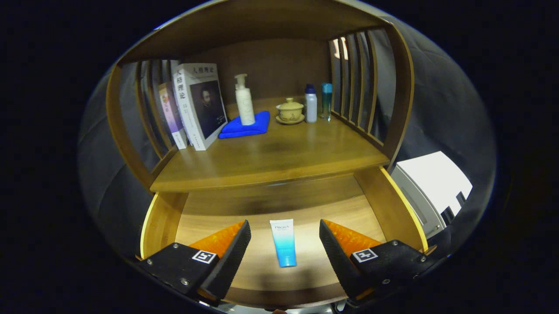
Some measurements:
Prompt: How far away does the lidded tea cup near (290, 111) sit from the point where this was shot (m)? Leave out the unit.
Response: 0.370

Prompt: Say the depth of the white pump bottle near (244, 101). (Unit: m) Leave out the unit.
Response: 0.350

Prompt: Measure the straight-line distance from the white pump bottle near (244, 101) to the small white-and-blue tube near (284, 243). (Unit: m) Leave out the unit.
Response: 0.399

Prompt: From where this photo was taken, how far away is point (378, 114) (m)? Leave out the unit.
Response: 0.261

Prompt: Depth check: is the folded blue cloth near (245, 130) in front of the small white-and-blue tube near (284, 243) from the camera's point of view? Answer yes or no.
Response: No

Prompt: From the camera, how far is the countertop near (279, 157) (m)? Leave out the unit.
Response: 0.280

